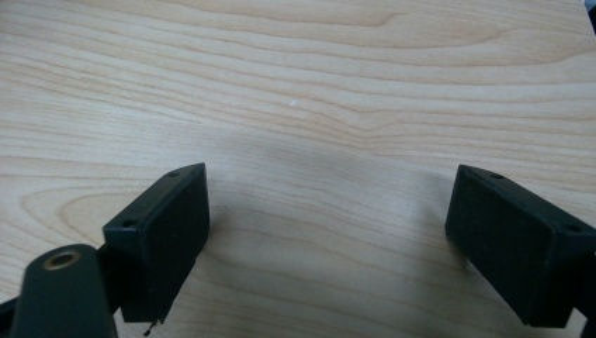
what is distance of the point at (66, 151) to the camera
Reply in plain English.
Approximately 117 mm.

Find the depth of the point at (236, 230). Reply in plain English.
About 104 mm.

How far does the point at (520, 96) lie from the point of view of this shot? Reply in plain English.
The camera is 127 mm from the point at (520, 96).

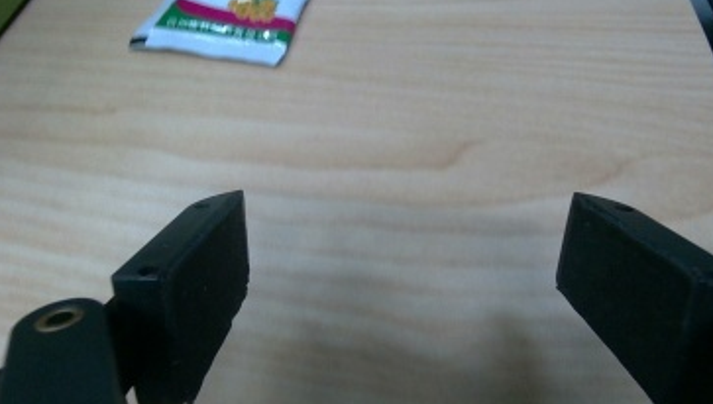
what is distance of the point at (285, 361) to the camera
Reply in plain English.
Approximately 113 mm.

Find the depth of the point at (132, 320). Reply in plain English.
About 65 mm.

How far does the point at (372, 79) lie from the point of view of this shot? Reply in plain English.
The camera is 165 mm from the point at (372, 79).

